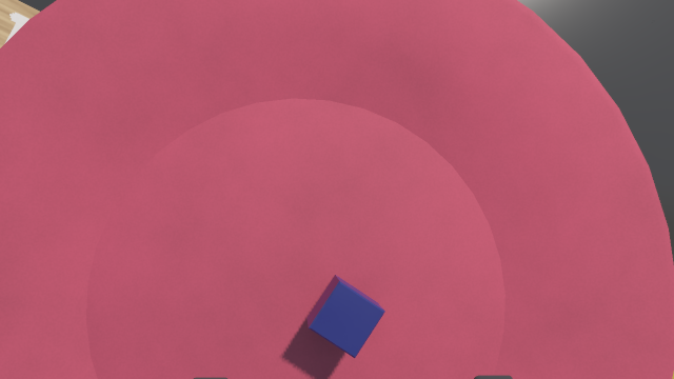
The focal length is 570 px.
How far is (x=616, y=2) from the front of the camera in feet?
0.756

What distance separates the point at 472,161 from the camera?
0.712 ft

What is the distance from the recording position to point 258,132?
8.37 inches

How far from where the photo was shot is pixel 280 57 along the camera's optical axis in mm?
210

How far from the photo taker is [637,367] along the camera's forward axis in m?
0.207

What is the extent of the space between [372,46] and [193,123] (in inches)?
2.82

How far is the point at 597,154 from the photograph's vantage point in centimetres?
20.8

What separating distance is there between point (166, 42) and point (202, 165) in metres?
0.045

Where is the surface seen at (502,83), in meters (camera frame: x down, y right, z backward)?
(-0.039, 0.061, -0.210)

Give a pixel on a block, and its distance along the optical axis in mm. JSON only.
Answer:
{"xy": [344, 316], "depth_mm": 194}

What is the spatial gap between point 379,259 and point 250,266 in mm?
48

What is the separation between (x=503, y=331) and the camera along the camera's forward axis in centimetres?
21.8

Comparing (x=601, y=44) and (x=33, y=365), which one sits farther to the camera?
(x=601, y=44)

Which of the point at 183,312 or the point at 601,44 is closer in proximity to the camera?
the point at 183,312

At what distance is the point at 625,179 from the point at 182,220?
0.161m

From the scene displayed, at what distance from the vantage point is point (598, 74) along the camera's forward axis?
0.751 ft

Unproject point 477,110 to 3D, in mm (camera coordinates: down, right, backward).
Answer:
(-30, 52, -213)

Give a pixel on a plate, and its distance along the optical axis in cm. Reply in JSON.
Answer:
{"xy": [310, 176], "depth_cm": 21.4}
